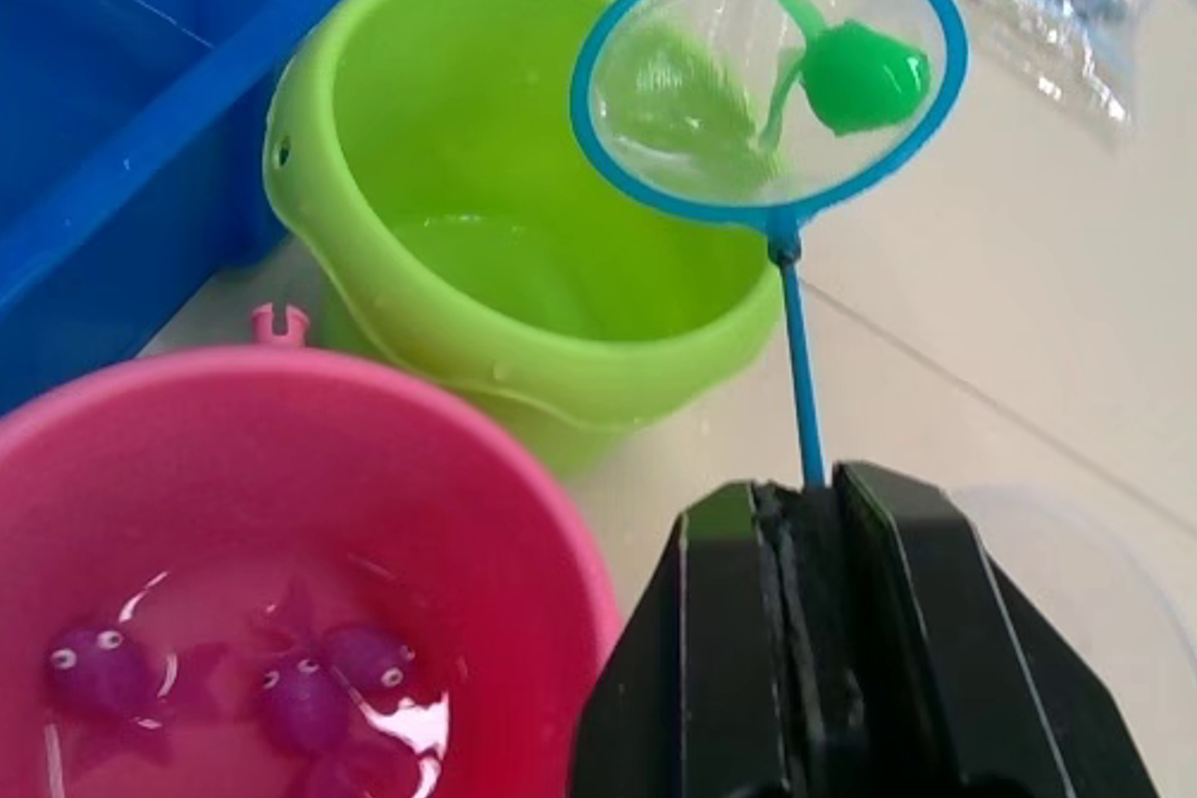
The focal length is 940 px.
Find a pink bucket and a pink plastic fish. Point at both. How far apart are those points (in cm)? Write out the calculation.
Pink bucket: pixel (208, 451), depth: about 17.7 cm
Pink plastic fish: pixel (101, 677), depth: about 18.5 cm
Offset in the image plane: about 5.2 cm
Depth offset = 18.5 - 17.7 = 0.8 cm
Straight-line distance = sqrt(offset in the image plane^2 + depth offset^2) = sqrt(5.2^2 + 0.8^2) = 5.3 cm
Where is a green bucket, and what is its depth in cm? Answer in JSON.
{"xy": [494, 272], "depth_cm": 27.3}
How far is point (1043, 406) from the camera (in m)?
0.38
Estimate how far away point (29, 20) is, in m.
0.25
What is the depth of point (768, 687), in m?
0.06
